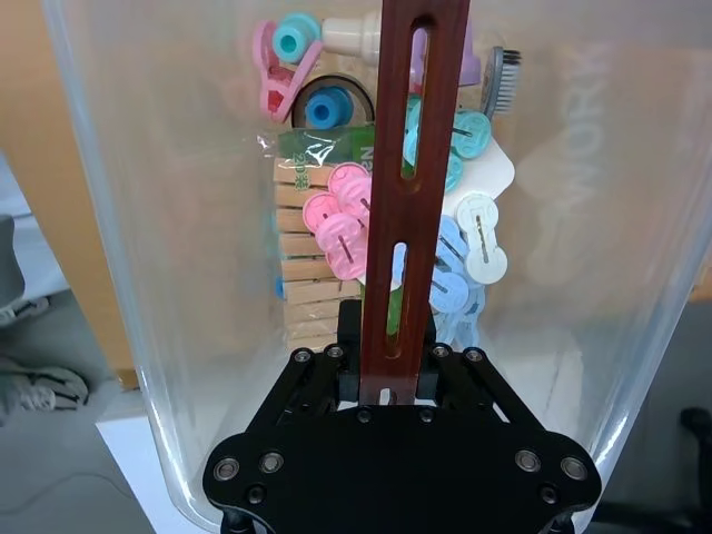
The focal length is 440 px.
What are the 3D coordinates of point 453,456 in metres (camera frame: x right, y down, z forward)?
(0.025, 0.048, 0.110)

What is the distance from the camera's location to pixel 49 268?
0.688 meters

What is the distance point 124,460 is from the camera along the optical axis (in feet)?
1.572

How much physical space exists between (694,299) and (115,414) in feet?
2.028

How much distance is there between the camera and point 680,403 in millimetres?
1129

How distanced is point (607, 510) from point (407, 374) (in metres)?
1.491

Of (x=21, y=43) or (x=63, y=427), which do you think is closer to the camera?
(x=21, y=43)

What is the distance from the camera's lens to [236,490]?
0.339 feet

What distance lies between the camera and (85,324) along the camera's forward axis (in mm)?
1043

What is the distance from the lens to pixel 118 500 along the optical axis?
1.264m

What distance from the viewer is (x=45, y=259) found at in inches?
26.28

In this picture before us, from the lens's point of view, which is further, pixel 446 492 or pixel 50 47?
pixel 50 47

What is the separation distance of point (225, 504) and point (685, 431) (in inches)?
57.45

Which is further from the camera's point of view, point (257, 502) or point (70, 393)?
point (70, 393)

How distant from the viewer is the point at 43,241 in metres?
0.563

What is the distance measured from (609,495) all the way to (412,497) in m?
1.511

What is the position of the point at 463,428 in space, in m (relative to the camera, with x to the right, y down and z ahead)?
(0.030, 0.044, 0.119)
